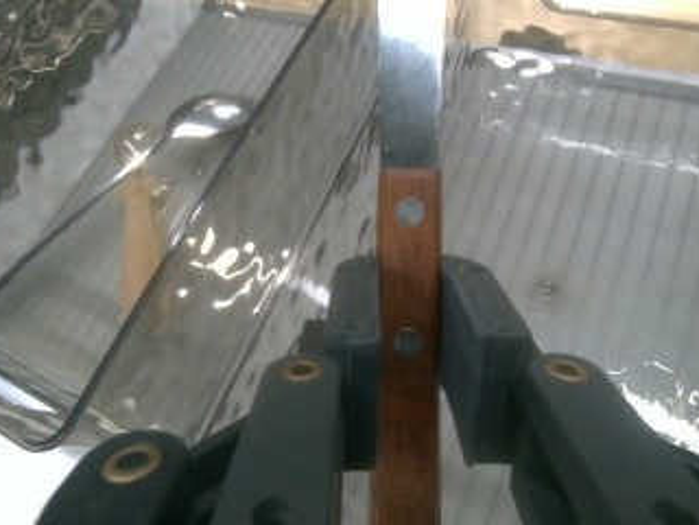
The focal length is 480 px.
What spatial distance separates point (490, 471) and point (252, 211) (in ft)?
0.45

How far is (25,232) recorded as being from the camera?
0.27 meters

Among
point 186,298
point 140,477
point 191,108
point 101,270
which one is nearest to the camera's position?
point 140,477

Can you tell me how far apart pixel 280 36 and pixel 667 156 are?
0.23m

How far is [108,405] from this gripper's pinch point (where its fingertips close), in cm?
10.6

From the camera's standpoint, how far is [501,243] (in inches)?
8.46

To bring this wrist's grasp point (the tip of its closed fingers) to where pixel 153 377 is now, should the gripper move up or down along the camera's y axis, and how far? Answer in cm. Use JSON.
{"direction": "down", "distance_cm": 3.4}

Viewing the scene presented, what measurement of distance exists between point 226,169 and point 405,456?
0.391 feet

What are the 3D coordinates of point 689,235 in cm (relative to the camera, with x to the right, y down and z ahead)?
(14.6, -1.2, 19.8)

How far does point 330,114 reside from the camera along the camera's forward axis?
22.2 cm

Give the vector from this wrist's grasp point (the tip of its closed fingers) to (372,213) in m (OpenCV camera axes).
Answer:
(-0.004, -0.026, 0.077)

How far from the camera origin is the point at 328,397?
0.06 m

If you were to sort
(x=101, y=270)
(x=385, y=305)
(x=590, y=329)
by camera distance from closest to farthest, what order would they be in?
(x=385, y=305)
(x=590, y=329)
(x=101, y=270)

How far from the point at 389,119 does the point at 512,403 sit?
0.173 ft

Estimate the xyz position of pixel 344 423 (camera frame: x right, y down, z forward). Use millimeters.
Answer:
(-1, 24, 70)

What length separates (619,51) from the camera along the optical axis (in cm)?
23.2

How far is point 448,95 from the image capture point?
0.25 meters

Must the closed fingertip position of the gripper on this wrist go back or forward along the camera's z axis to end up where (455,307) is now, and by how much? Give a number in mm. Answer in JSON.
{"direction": "back", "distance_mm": 33}

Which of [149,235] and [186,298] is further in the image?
[149,235]

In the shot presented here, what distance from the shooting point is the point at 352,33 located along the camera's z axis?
21.7cm

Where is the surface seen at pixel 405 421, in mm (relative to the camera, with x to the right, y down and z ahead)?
(10, 29, 86)

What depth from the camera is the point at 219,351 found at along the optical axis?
20.2 centimetres

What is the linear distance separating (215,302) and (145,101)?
178 millimetres

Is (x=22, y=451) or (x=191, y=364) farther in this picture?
(x=22, y=451)

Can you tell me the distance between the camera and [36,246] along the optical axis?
0.27m

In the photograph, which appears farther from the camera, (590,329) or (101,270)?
(101,270)

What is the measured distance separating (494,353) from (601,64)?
23.4 cm
